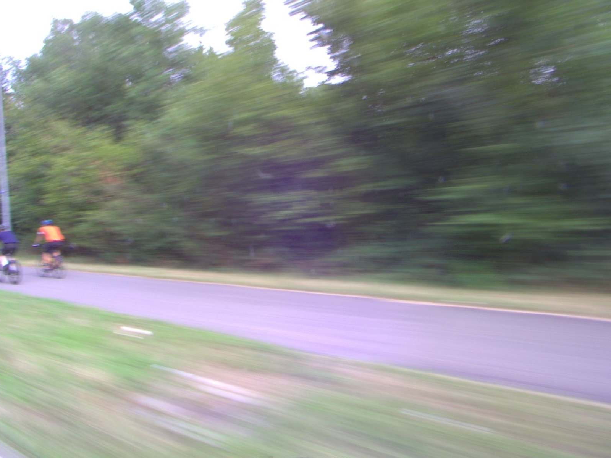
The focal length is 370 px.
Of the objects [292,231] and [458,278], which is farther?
[292,231]

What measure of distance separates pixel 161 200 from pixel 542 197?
1101 centimetres

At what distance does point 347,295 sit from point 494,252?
304cm

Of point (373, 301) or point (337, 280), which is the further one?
point (337, 280)

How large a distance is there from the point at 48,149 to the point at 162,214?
8.53m

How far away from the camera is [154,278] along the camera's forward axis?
34.2ft

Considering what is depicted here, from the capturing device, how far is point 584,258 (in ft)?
22.9

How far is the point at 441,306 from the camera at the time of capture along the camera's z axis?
640cm

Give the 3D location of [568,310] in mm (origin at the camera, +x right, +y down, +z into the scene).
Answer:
(3938, 1179, 5653)

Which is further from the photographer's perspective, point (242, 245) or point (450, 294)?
point (242, 245)

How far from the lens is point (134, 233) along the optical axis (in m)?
12.5

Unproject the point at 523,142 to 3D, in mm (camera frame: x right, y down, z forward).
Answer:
(4720, -1801, 8232)

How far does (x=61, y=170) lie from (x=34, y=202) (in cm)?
555

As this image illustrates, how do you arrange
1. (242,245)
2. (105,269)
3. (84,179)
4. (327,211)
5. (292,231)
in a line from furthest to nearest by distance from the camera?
1. (84,179)
2. (105,269)
3. (242,245)
4. (292,231)
5. (327,211)

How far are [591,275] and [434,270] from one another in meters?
2.61

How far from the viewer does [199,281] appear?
9.59m

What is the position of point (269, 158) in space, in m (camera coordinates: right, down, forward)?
(-0.94, -1.73, 9.65)

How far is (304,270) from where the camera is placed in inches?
383

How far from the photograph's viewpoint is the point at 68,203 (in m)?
14.6

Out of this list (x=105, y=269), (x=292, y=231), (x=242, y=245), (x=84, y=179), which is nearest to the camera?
(x=292, y=231)

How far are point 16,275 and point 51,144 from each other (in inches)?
254

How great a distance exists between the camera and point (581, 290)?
669 cm

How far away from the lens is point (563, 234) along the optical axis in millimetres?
6850
